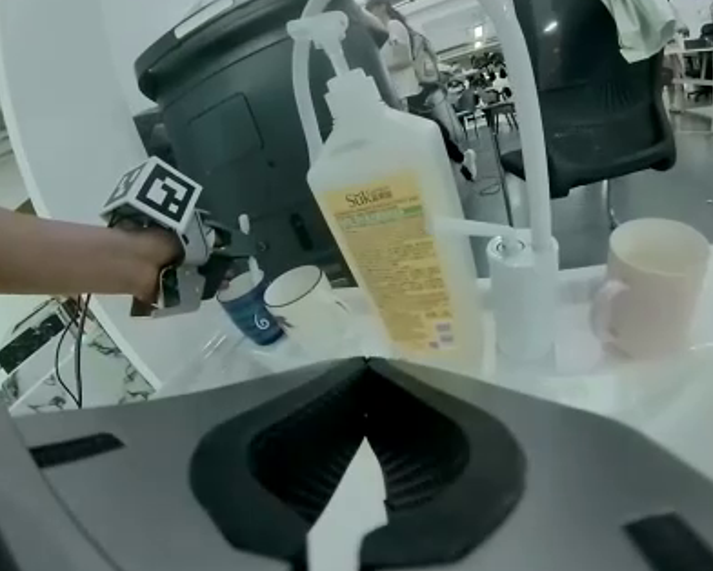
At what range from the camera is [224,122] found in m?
0.46

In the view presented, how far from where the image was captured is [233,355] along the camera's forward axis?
407 mm

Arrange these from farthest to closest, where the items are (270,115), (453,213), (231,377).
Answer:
(270,115) → (231,377) → (453,213)

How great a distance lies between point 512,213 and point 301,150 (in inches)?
40.23

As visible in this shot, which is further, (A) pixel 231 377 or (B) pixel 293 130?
(B) pixel 293 130

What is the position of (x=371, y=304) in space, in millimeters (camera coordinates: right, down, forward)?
(14, 17, 248)

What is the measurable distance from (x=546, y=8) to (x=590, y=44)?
14.7cm

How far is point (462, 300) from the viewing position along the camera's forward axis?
0.21 metres

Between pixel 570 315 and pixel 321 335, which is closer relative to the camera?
pixel 570 315

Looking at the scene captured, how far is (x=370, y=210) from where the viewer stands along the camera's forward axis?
0.591 ft

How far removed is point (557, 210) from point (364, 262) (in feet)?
5.08

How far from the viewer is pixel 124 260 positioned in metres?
0.22

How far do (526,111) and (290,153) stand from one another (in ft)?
1.48

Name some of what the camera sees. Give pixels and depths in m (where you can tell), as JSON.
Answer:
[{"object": "small blue cup", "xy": [251, 313], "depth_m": 0.361}, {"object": "beige mug", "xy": [652, 284]}, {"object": "small white bottle", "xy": [521, 299], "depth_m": 0.198}, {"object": "yellow-labelled pump bottle", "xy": [393, 226], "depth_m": 0.182}]

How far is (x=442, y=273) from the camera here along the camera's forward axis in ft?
0.65

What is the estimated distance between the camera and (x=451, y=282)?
202 millimetres

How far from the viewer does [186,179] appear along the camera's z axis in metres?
0.26

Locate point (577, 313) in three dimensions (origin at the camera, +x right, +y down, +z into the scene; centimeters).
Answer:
(22.3, 3.8, 23.7)
